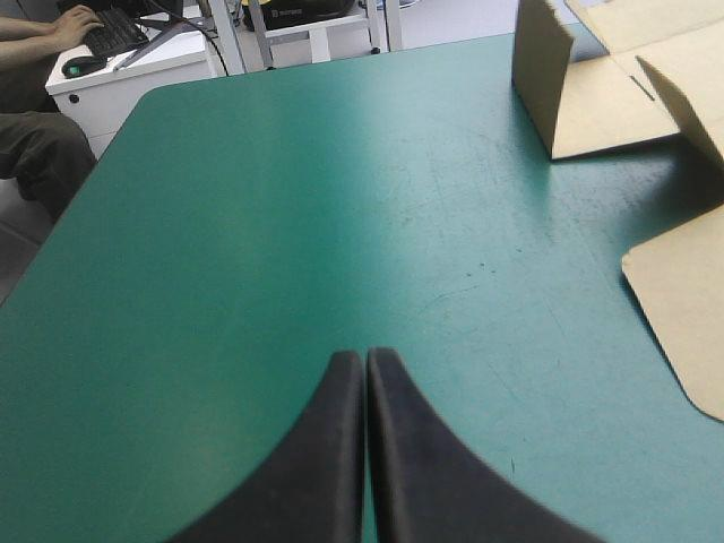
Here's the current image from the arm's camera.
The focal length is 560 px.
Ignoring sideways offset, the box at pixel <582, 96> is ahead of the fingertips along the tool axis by 39.2 cm.
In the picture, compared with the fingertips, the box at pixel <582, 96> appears higher.
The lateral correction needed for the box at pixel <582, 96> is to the right.
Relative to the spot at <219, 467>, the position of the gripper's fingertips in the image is higher.
